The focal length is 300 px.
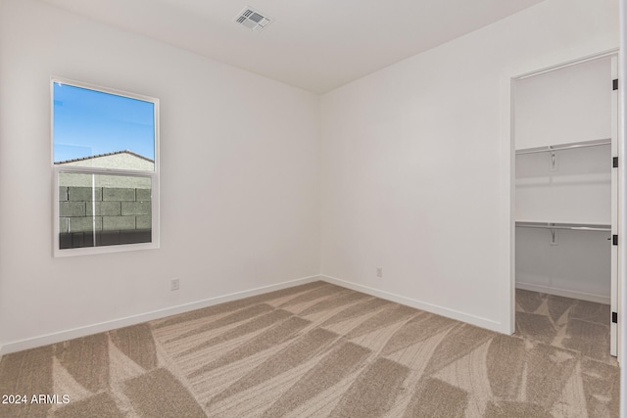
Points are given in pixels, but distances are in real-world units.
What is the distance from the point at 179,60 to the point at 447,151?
3.04 metres

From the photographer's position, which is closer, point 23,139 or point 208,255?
point 23,139

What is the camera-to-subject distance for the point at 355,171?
13.7ft

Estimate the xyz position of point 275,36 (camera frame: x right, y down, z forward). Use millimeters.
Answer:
(-382, -1746, 3053)

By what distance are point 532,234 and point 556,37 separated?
8.69 feet

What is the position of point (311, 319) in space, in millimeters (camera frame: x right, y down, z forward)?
(-25, 1146, 3119)

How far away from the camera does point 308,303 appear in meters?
3.61

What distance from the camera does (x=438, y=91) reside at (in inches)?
128

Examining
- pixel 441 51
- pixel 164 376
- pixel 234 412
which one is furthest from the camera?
pixel 441 51

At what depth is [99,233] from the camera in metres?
2.80

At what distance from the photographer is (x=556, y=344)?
253 cm

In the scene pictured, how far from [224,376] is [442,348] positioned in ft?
5.65

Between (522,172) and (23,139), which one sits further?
(522,172)

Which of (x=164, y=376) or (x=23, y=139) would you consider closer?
(x=164, y=376)

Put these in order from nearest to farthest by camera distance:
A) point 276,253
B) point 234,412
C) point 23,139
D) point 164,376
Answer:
point 234,412 < point 164,376 < point 23,139 < point 276,253

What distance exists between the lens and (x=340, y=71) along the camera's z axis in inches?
153

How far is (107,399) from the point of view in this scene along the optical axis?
6.03 ft

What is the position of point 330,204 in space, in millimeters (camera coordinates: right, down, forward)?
(260, -74, 4562)

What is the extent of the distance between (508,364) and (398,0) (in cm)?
299

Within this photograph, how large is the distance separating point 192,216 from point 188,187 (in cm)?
33

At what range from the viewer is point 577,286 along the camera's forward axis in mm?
3748

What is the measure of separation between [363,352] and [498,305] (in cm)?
140

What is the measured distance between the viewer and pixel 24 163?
96.9 inches
